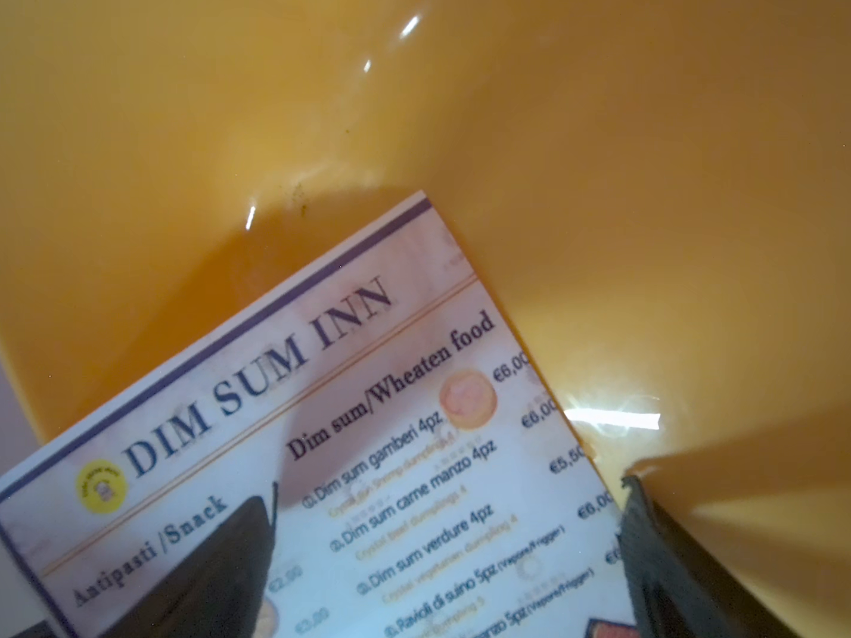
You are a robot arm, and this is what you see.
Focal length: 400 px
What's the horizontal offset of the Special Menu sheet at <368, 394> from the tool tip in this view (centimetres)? Left: 2.0 cm.
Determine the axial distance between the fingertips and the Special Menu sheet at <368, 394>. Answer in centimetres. 1.7 cm.
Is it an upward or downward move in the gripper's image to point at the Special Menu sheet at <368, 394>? Up.
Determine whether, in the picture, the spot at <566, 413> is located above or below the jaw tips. Above.
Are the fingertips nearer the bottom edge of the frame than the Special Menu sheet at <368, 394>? Yes.
